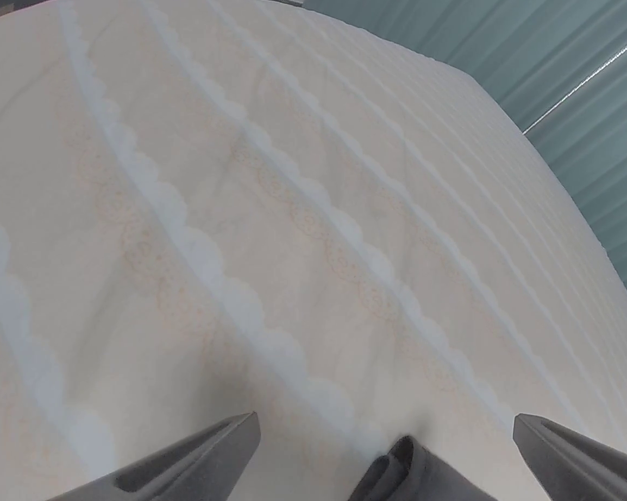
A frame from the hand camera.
1. Estimate how far the surface at (550, 160) lies from the surface at (283, 352) in the physical scene.
a) 229 centimeters
b) 103 centimeters
c) 69 centimeters
d) 153 centimeters
d)
2. Determine whether the surface at (303, 63) or the surface at (390, 285) is closer to the camera.
a) the surface at (303, 63)
b) the surface at (390, 285)
b)
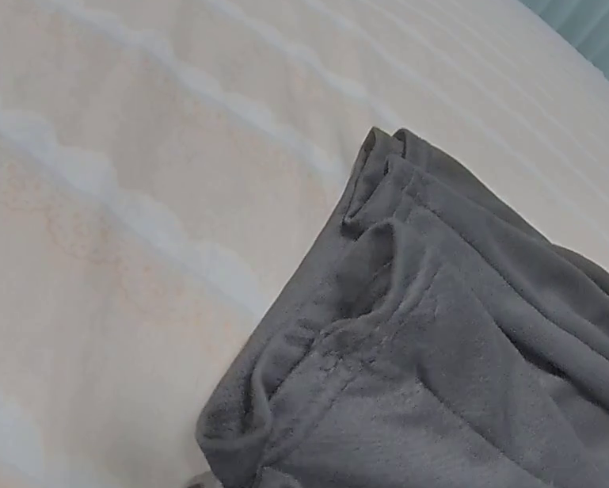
3. Estimate how far the surface at (154, 315) lies from the surface at (561, 24) in the physical scene.
a) 175 centimeters
b) 402 centimeters
c) 265 centimeters
a)
4. Determine whether the surface at (154, 315) or the surface at (561, 24) is closer to the camera.
a) the surface at (561, 24)
b) the surface at (154, 315)
b)
